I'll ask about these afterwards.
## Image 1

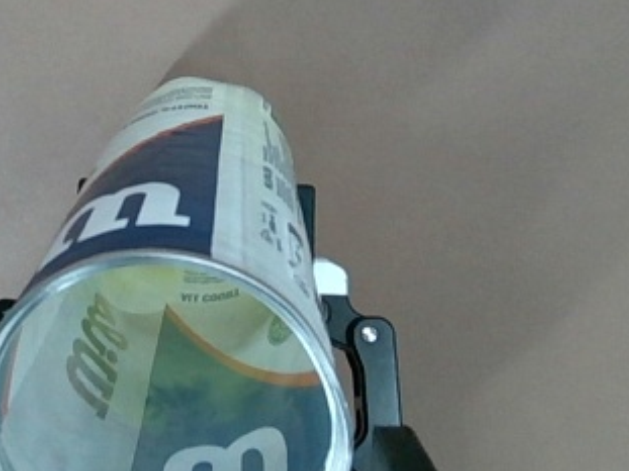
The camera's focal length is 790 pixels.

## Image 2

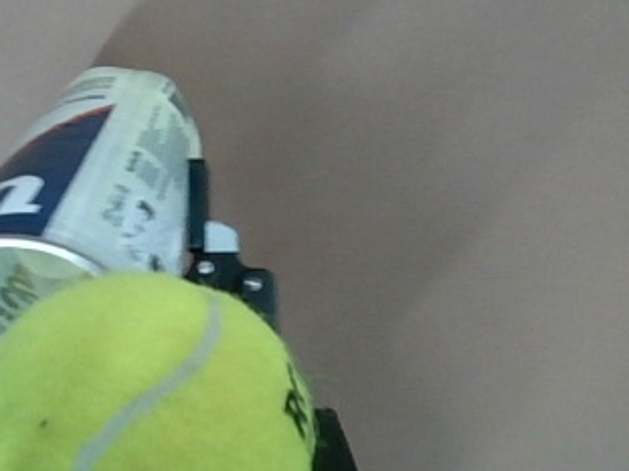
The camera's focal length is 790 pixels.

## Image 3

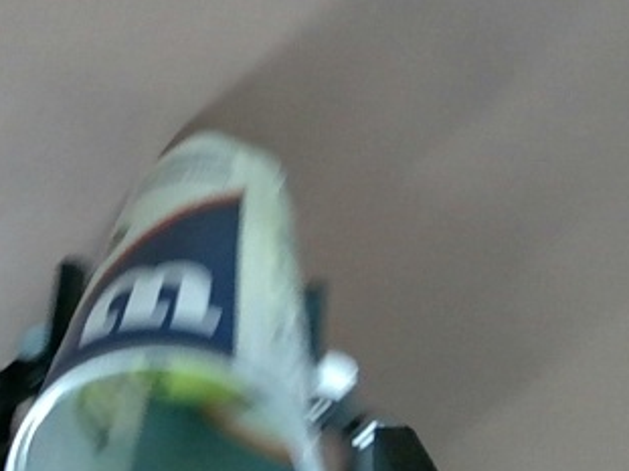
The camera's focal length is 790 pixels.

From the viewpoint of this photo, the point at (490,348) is 0.41 m away.
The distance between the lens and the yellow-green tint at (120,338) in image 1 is 0.18 m.
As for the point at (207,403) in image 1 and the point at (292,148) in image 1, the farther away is the point at (292,148) in image 1.
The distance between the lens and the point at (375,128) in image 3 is 0.36 m.
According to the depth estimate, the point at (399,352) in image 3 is 0.41 m from the camera.
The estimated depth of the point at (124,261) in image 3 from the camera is 0.22 m.
